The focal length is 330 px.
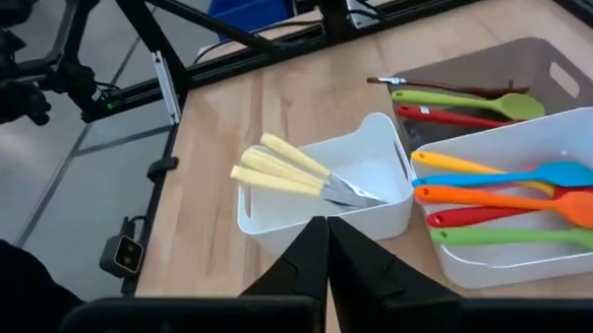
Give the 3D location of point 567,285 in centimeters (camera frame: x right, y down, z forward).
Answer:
(25.6, 11.3, 30.9)

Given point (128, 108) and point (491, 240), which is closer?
point (491, 240)

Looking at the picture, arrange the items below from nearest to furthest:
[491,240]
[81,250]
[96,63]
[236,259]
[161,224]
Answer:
[491,240]
[236,259]
[161,224]
[81,250]
[96,63]

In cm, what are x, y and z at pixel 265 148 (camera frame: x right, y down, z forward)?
(-4.2, -2.4, 45.0)

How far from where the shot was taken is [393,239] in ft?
1.275

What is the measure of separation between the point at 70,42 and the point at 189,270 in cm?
59.9

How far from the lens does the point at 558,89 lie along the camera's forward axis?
0.396 metres

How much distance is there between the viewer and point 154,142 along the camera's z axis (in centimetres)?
210.5

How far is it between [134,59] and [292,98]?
284.3 centimetres

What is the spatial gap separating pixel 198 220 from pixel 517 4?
67.5 cm

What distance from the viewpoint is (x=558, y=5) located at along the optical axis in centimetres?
56.8

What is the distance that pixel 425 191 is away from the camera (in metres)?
0.310

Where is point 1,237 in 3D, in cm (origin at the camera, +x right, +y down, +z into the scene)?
(-177.8, 42.6, 193.3)

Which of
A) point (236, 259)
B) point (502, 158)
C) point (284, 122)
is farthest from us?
point (284, 122)

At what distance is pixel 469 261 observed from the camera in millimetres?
306

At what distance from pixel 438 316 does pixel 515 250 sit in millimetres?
330

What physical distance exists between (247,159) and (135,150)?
76.91 inches

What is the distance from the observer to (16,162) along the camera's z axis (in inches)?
96.63

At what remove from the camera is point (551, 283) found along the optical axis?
31.4 cm

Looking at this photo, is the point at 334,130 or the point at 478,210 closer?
the point at 478,210

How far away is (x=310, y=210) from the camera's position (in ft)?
1.470

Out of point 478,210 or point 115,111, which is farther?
point 115,111
